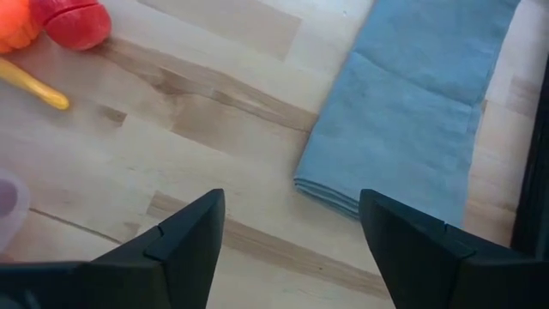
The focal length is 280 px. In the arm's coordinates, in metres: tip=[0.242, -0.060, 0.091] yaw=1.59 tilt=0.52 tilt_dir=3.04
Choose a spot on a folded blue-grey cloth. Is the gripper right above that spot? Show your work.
Folded blue-grey cloth: at (413, 112)
Going straight down, the gripper lands at: (278, 199)
Gap right in the image ≈ 0.111 m
Gap up in the image ≈ 0.072 m
Image right, in the arm's axes = (cos(yaw), sin(yaw)) = (cos(1.59), sin(1.59)) = (-0.019, 1.000)
Image up, in the arm's axes = (-sin(yaw), cos(yaw)) = (-1.000, -0.019)
Move = gap right × image right + gap up × image up = 0.111 × (-0.019, 1.000) + 0.072 × (-1.000, -0.019) = (-0.074, 0.110) m
Target = tip + move = (0.242, -0.060) + (-0.074, 0.110) = (0.168, 0.050) m
Length of the move = √((-0.074)² + 0.110²) = 0.133 m
Lined up (within 0.02 m)? 0.133 ≥ 0.02, so no
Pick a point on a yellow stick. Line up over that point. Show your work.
Yellow stick: at (34, 87)
Going straight down, the gripper lands at: (278, 199)
Gap right in the image ≈ -0.175 m
Gap up in the image ≈ 0.077 m
Image right, in the arm's axes = (cos(yaw), sin(yaw)) = (cos(1.59), sin(1.59)) = (-0.019, 1.000)
Image up, in the arm's axes = (-sin(yaw), cos(yaw)) = (-1.000, -0.019)
Move = gap right × image right + gap up × image up = -0.175 × (-0.019, 1.000) + 0.077 × (-1.000, -0.019) = (-0.074, -0.176) m
Target = tip + move = (0.242, -0.060) + (-0.074, -0.176) = (0.168, -0.236) m
Length of the move = √((-0.074)² + (-0.176)²) = 0.191 m
Lined up before moving (within 0.02 m)? 0.191 ≥ 0.02, so no
